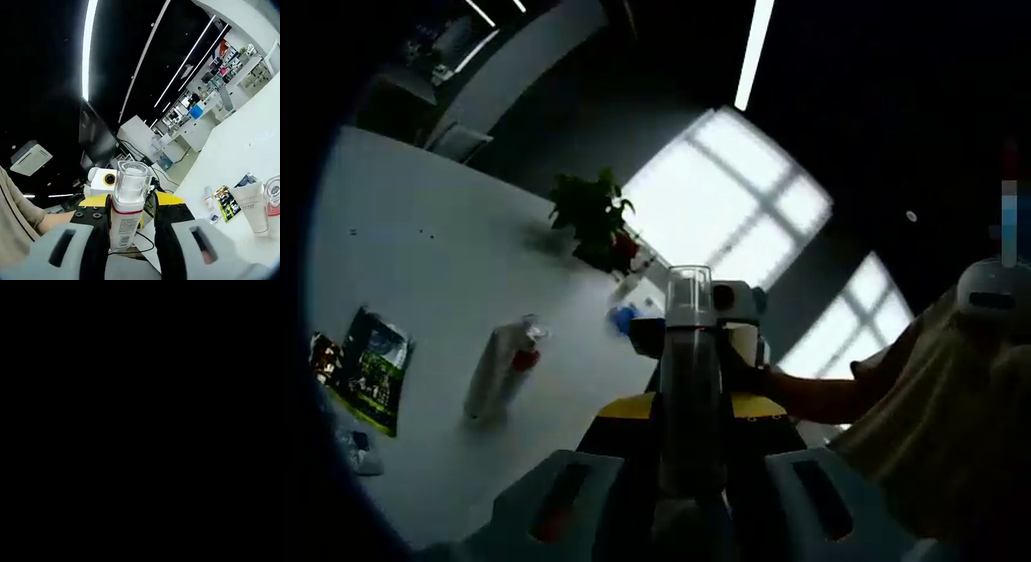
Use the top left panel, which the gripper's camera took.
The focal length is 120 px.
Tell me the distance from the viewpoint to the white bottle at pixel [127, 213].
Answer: 0.09 m
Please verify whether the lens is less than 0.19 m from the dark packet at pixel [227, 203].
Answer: no
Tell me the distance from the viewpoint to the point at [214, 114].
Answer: 2.54 m
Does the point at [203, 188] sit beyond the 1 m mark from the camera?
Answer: no
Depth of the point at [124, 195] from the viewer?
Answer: 0.10 m
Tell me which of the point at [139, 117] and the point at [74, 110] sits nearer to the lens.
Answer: the point at [74, 110]
